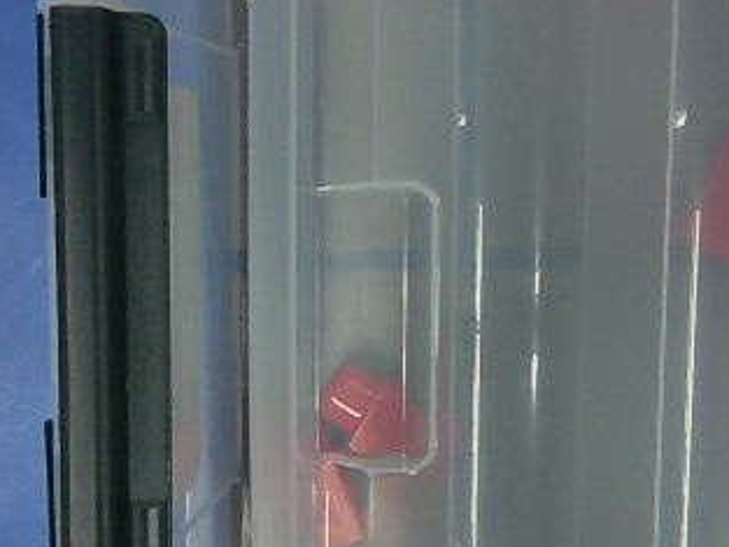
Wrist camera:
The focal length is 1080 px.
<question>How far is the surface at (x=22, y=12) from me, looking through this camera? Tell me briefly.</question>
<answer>Estimated at 46.9 cm.</answer>
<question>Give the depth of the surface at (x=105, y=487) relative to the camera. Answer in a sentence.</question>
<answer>That's 31.5 cm.</answer>
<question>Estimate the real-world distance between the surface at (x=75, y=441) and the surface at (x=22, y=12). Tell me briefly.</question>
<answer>Looks like 23.4 cm.</answer>
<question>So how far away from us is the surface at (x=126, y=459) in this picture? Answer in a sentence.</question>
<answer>It's 32.0 cm away.</answer>
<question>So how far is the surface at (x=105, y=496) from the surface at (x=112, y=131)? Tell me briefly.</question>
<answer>Roughly 10.7 cm in a straight line.</answer>
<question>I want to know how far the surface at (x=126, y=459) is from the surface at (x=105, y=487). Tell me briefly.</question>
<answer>approx 1.0 cm</answer>
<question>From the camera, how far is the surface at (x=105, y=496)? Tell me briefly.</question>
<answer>Estimated at 31.6 cm.</answer>
